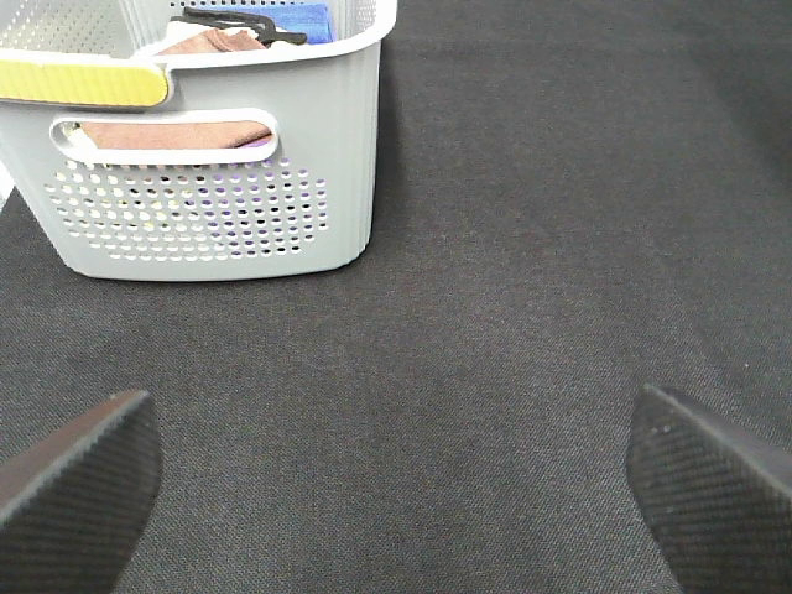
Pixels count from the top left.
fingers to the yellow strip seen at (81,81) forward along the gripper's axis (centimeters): 20.3
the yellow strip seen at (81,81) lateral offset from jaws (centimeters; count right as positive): -14.4
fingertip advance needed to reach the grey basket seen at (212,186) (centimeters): 25.1
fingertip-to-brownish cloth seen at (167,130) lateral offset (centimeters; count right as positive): -12.3
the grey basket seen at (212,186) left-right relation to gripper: left
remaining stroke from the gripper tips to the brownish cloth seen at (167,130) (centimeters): 24.8
